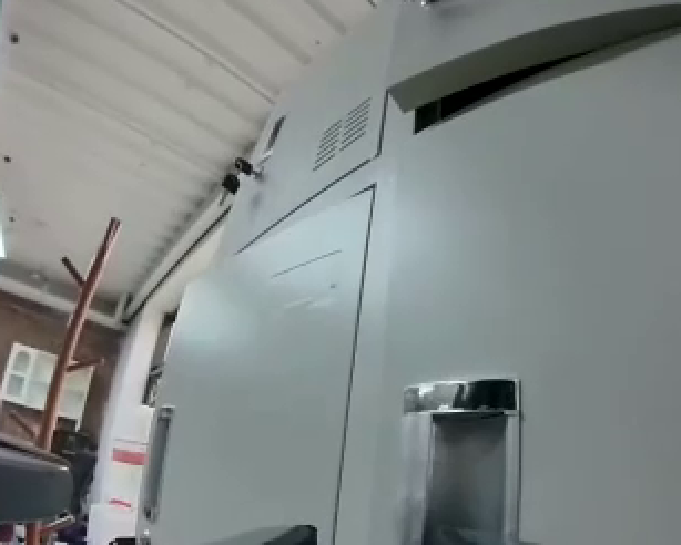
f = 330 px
What's the distance to pixel (313, 189) from the camera position? Use centimeters. Answer: 30.2 cm
Depth order question: does pixel (509, 80) come after pixel (655, 470) going away from the camera? Answer: yes
Tell me how far into the scene pixel (378, 65) sits, measured from the camera. Use centimeters. Answer: 35.0 cm
Could you estimate how far pixel (455, 340) is from the camera? Use centimeters. Answer: 12.2 cm
Can you tell how far pixel (582, 337) is from the camera? Use centimeters. Answer: 8.8 cm
Pixel (311, 76) — depth? Use centimeters. Answer: 54.0 cm
What is the direct line distance between pixel (582, 337) and pixel (655, 470)? Use centimeters. Answer: 4.5 cm
